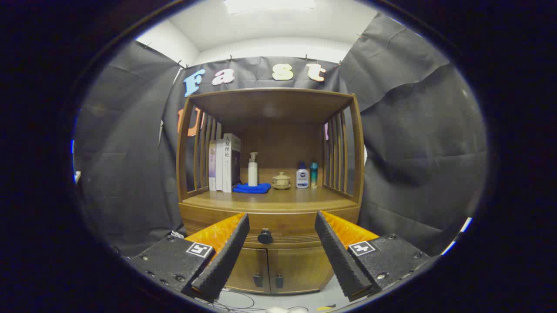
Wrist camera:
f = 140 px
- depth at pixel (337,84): 108.1 centimetres
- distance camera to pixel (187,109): 35.4 centimetres
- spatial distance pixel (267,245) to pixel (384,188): 84.0 centimetres
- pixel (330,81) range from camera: 109.9 centimetres
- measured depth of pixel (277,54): 109.3 centimetres
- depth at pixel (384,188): 73.5 centimetres
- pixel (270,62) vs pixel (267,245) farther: pixel (270,62)
